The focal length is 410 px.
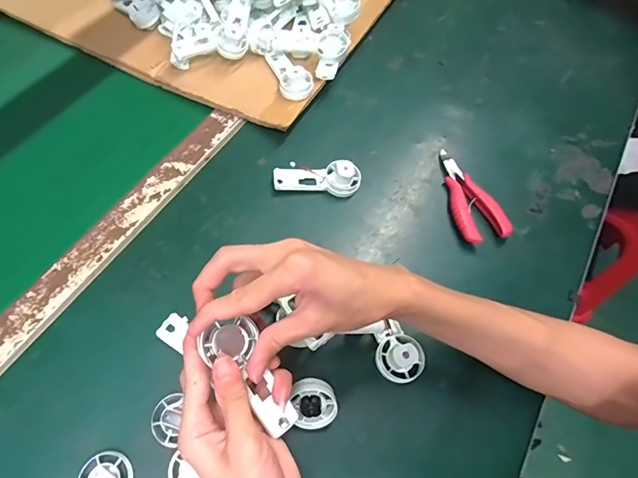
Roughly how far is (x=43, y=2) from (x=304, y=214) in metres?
0.505

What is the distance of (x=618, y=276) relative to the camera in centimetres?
101.0

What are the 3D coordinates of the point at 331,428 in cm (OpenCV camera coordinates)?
(0.9, 15.7, 34.4)

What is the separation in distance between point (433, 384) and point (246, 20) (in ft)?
1.573

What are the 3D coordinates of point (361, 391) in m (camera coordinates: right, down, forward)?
(0.035, 0.130, 0.357)

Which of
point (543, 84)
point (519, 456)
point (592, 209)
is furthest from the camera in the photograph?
point (543, 84)

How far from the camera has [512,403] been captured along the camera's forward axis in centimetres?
36.1

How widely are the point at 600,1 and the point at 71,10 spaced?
2.720 ft

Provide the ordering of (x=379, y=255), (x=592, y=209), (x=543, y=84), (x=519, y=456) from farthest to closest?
(x=543, y=84), (x=592, y=209), (x=379, y=255), (x=519, y=456)

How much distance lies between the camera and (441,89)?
54.8 centimetres

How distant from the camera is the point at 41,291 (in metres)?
0.370

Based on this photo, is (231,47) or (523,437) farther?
(231,47)

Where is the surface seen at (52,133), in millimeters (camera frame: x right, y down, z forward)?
(-349, -139, 513)

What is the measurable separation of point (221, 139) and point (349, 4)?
24.1 centimetres

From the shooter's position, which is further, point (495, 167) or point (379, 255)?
point (495, 167)

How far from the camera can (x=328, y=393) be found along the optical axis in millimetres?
324

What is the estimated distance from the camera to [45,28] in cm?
54.2

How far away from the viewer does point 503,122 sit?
1.726 feet

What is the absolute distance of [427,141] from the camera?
1.659 feet

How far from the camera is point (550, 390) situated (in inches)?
13.56

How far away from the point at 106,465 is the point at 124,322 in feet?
0.375

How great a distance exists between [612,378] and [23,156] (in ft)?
2.149

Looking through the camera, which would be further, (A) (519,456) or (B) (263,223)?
(B) (263,223)
